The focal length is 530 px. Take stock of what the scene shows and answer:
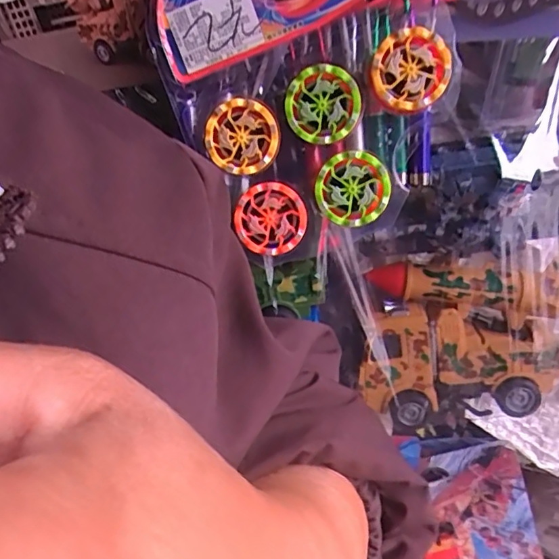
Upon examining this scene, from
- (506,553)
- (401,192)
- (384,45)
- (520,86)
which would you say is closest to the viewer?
(384,45)

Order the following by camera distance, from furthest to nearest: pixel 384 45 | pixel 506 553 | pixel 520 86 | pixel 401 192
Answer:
pixel 506 553 > pixel 520 86 > pixel 401 192 > pixel 384 45

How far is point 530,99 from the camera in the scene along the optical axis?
354mm

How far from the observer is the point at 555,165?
0.32 m

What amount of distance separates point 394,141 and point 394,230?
5.7 cm

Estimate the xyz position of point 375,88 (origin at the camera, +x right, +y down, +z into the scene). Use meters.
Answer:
(0.053, -0.104, 0.287)

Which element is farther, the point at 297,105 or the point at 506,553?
the point at 506,553

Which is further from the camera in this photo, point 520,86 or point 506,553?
point 506,553

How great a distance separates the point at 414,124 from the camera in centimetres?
30.6

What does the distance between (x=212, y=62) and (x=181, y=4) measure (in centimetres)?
3.4

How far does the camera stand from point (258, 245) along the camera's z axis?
312 millimetres

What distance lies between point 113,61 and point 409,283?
246 millimetres

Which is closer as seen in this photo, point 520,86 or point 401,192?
point 401,192

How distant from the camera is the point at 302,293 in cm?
36.9

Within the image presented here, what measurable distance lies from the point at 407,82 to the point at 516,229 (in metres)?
0.12

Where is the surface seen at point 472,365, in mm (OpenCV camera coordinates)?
(137, 61, 374)

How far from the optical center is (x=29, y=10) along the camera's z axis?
1.004 ft

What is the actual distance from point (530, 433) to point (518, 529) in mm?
84

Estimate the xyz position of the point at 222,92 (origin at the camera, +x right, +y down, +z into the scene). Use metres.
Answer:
(-0.035, -0.115, 0.324)

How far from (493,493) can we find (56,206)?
42.1 centimetres

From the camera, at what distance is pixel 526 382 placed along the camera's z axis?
0.37 m

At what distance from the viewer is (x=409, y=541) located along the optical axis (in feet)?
0.79

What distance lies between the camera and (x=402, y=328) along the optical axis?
0.37 metres
